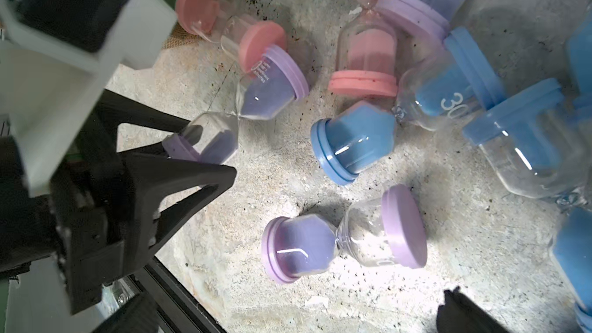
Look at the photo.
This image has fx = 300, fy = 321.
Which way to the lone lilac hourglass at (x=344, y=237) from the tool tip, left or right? right
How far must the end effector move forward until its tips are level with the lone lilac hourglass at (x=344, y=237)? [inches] 3.0
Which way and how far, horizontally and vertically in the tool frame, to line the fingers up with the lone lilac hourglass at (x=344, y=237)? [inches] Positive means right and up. 1.3, -1.7
